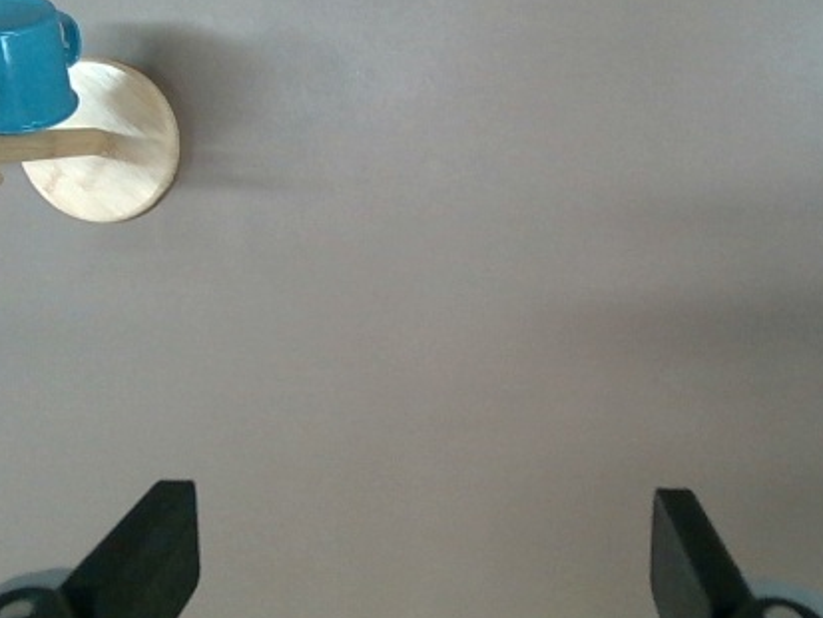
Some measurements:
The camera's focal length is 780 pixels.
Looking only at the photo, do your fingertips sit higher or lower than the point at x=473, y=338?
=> lower
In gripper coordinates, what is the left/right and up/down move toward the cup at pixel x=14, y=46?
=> left: 26.0 cm / up: 15.0 cm
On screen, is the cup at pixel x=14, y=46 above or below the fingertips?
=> above
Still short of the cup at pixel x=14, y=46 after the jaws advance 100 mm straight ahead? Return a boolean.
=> true
